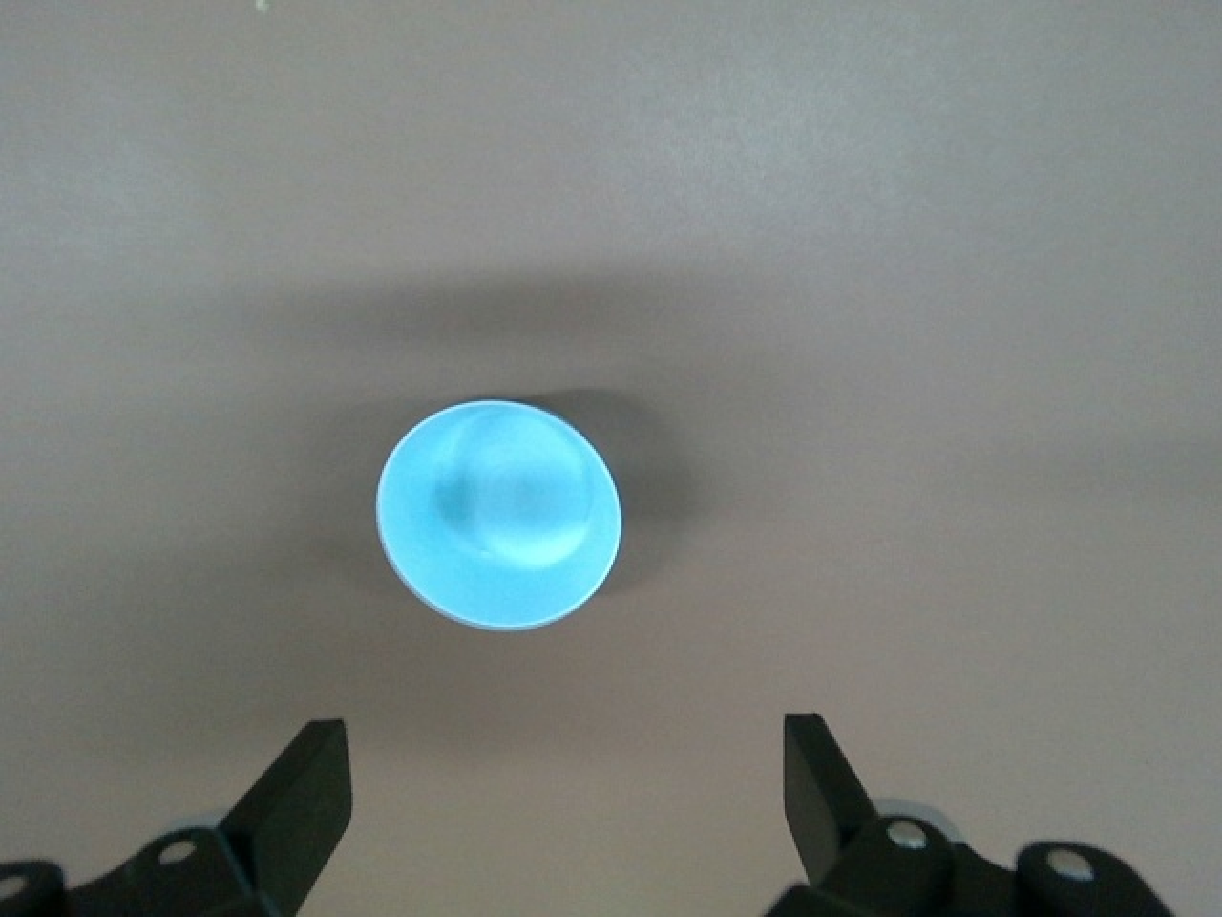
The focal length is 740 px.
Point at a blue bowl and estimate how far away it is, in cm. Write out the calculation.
Location: (499, 501)
Endpoints: (412, 429), (584, 600)
Size in the image = √((584 − 412)² + (600 − 429)²) = 243 px
Physical size ≈ 12.0 cm
Distance from the camera = focal length × physical size / size in the image = 740 × 12.0 / 243 = 36.5 cm
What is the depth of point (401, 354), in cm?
38.4
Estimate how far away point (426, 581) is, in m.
0.378
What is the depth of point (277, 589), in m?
0.429
